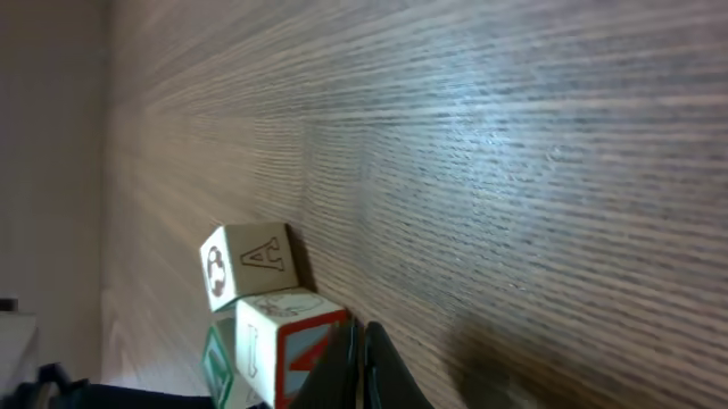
Taking depth into account, the spot at [386, 181] and the spot at [419, 126] are 21 mm apart.
Between the spot at [386, 181] and the spot at [65, 326], the more distant from the lens is the spot at [65, 326].
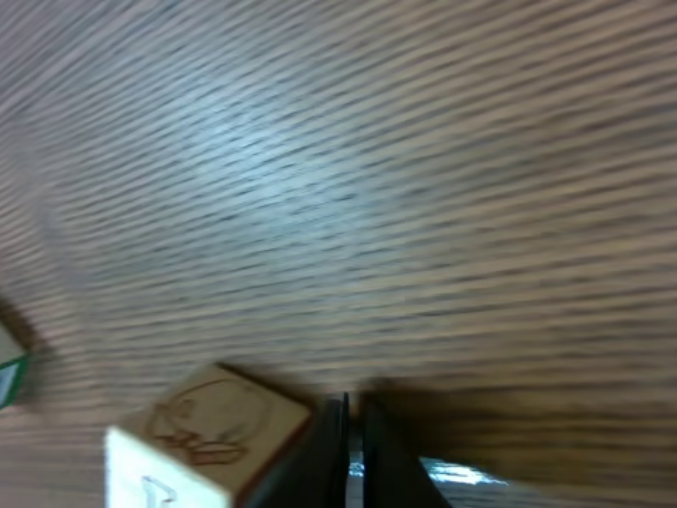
Taking depth into account, the spot at [264, 232] and the spot at [512, 274] are 52 mm apart.
Between the spot at [85, 172] and the spot at [264, 232], the more distant from the lens is the spot at [85, 172].
